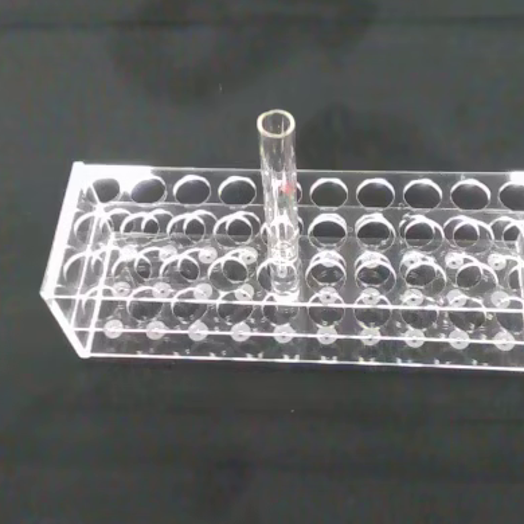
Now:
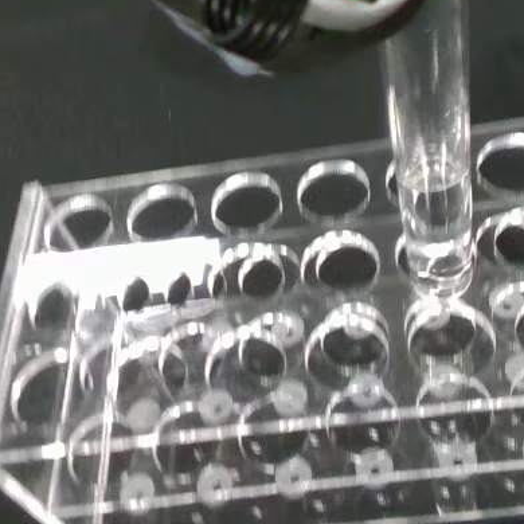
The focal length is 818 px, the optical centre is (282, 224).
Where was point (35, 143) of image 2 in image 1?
[32, 107]
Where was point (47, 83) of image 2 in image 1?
[43, 64]
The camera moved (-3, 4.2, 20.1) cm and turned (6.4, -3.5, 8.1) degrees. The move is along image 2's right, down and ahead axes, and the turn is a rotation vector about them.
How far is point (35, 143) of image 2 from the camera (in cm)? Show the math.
Same point in image 1: (32, 107)
Lens distortion: small
Without the rotation = (32, 107) rotated by (-6.4, 3.5, -8.1) degrees = (80, 232)
Shift in y = 232 − 143 = 89 px
Pixels from centre = 232 − 224 = 8 px
Depth = (focal length × move down − pixels from centre × move ahead) / shift = (818 × 4.2 − 8 × 20.1) / 89 = (3435.6 − 160.8) / 89 = 3274.8 / 89 = 36.8 cm
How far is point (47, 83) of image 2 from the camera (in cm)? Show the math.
Same point in image 1: (43, 64)
Lens distortion: small
Without the rotation = (43, 64) rotated by (-6.4, 3.5, -8.1) degrees = (86, 189)
Shift in y = 189 − 83 = 106 px
Pixels from centre = 189 − 224 = -35 px
Depth = (focal length × move down − pixels from centre × move ahead) / shift = (818 × 4.2 − (-35) × 20.1) / 106 = (3435.6 − (-703.5)) / 106 = 4139.1 / 106 = 39.0 cm
